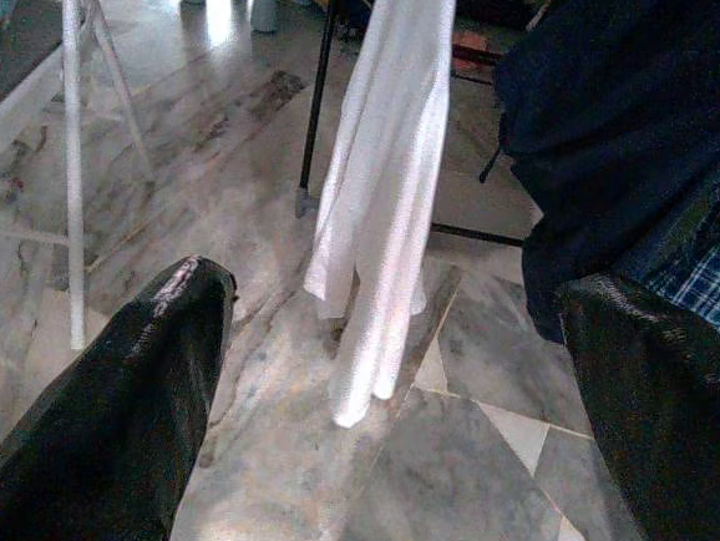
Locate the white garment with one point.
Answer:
(380, 208)

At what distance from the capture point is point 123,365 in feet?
0.206

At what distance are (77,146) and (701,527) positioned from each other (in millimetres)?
817

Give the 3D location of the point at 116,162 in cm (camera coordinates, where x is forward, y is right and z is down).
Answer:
(109.0, -53.2, -23.6)

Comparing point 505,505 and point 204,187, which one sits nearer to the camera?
point 505,505

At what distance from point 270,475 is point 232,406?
0.414 ft

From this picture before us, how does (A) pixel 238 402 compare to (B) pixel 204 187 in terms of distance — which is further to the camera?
(B) pixel 204 187

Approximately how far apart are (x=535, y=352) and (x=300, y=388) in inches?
18.31

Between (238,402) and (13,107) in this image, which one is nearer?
(13,107)

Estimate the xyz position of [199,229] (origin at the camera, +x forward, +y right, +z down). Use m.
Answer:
(1.020, -0.325, -0.082)

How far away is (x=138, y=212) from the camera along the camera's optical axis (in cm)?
102.1

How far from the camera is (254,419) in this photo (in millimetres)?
811

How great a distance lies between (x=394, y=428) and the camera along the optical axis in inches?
33.32

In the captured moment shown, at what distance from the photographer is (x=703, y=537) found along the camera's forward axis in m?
0.066

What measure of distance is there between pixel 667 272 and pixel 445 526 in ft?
1.774

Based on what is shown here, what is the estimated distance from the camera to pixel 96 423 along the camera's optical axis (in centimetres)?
5.7

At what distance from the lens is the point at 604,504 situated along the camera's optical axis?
838mm

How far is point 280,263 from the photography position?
1005 mm
